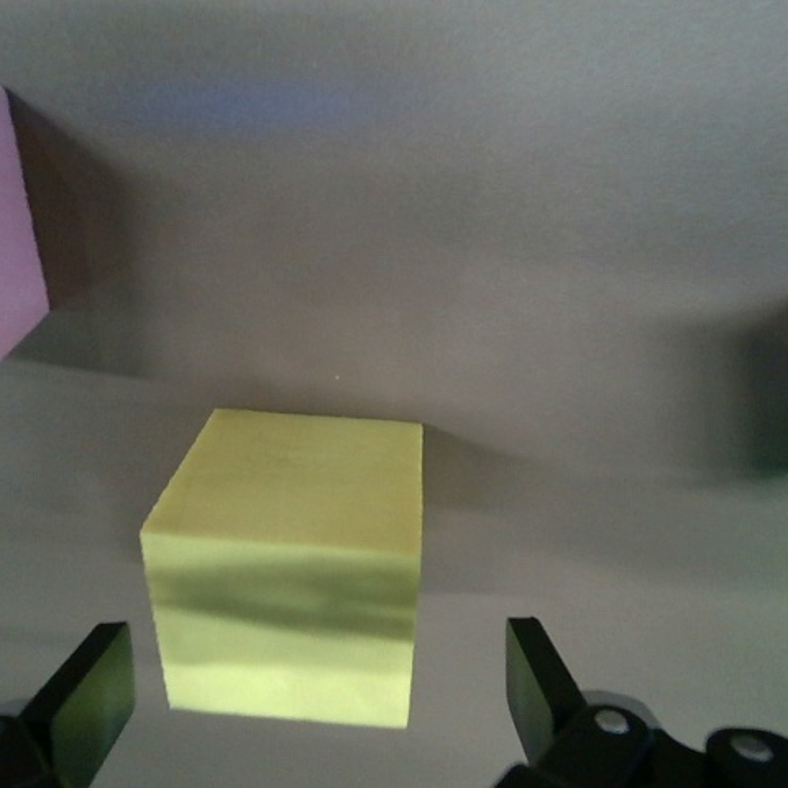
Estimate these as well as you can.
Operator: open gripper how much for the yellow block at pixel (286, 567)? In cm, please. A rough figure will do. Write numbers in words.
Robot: Six centimetres.
